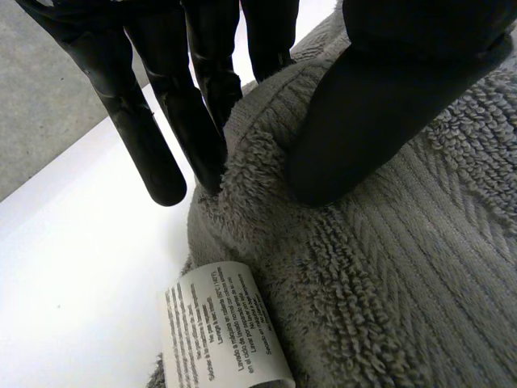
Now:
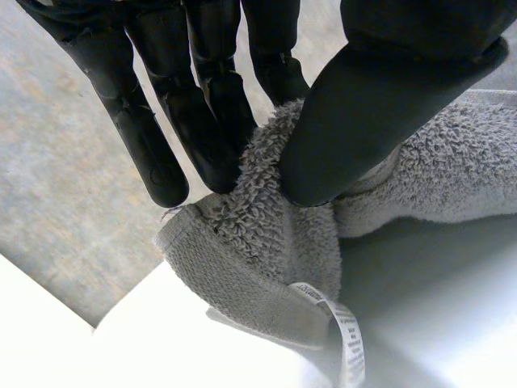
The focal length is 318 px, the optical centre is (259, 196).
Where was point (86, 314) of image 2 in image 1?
out of view
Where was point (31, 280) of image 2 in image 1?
out of view
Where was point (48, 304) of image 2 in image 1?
out of view
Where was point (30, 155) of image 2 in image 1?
out of view
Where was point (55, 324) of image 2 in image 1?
out of view
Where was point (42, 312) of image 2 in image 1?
out of view
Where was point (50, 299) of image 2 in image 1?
out of view
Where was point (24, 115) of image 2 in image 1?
out of view
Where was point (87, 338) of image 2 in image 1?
out of view
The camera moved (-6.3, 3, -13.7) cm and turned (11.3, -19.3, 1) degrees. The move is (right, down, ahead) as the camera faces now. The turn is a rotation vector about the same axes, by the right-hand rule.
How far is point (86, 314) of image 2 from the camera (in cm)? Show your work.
Match in image 1: out of view, so can't triangulate
Depth by eye: about 69.0 cm
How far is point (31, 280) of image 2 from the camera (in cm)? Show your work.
Match in image 1: out of view, so can't triangulate
Depth by eye: about 64.5 cm
